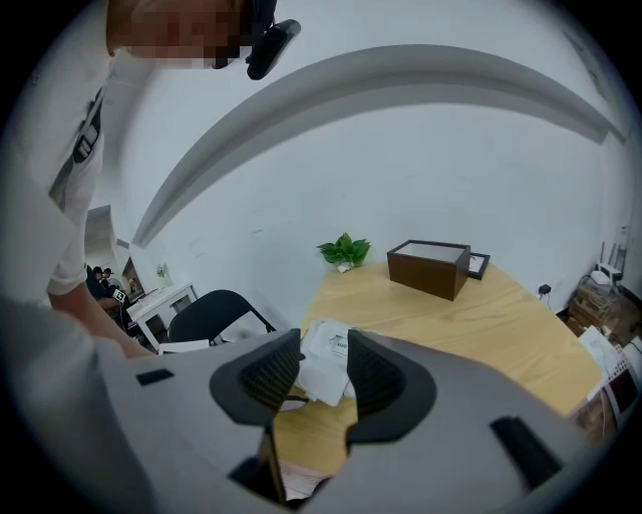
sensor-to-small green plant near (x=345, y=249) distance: 23.2 inches
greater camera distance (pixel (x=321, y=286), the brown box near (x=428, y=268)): pixel (x=321, y=286)
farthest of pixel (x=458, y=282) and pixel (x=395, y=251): pixel (x=395, y=251)
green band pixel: not in this picture
